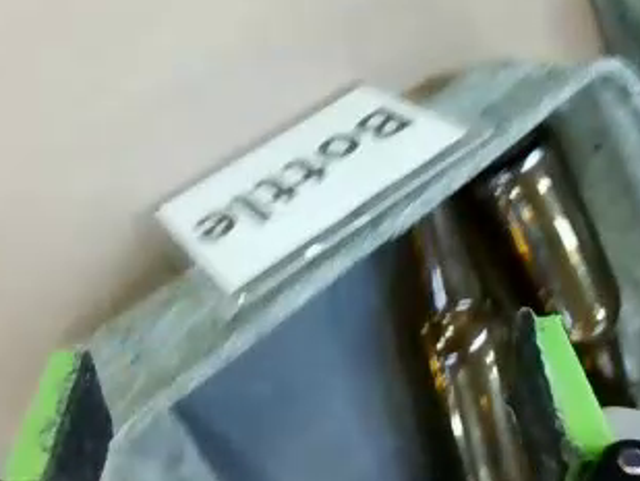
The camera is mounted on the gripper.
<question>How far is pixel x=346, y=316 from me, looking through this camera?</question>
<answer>35.1 centimetres.</answer>
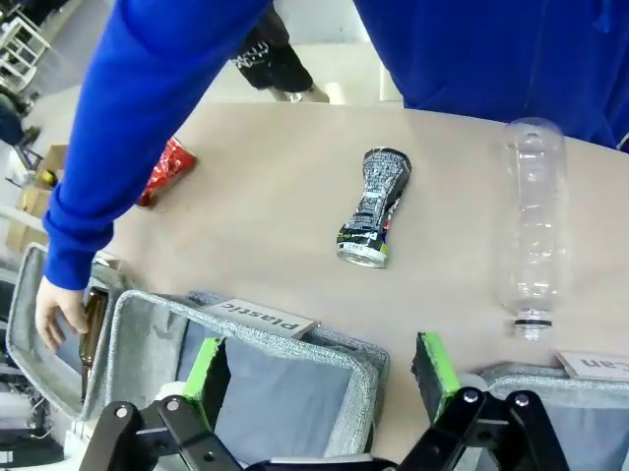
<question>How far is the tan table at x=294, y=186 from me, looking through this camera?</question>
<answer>46.4 centimetres.</answer>
